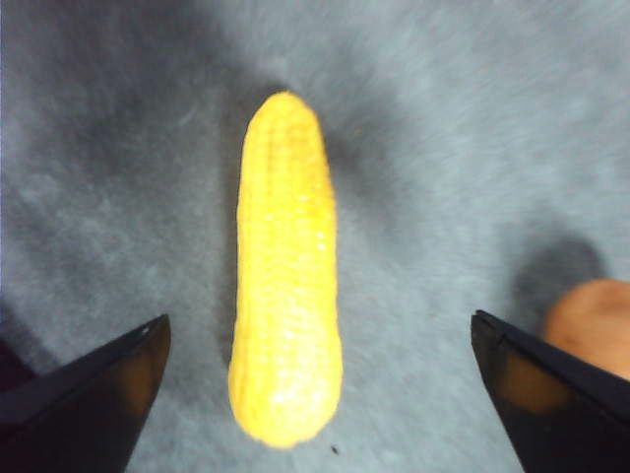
How far away does the potato sit from the point where this was shot? 17.9 cm
How far away does the corn sit from the point where this was shot? 16.9 cm
How far to the left or right of where the gripper is pointing is the potato? right by 10.9 cm
is the corn left of the jaws
Yes or no? yes
